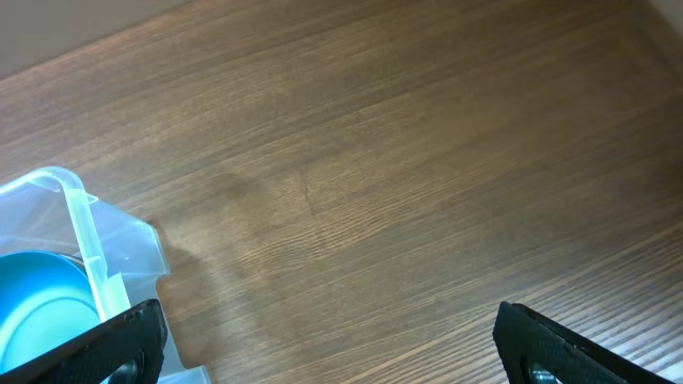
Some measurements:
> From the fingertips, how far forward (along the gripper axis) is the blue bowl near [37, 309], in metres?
Roughly 0.184 m.
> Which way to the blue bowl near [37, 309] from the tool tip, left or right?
Pretty sure it's left.
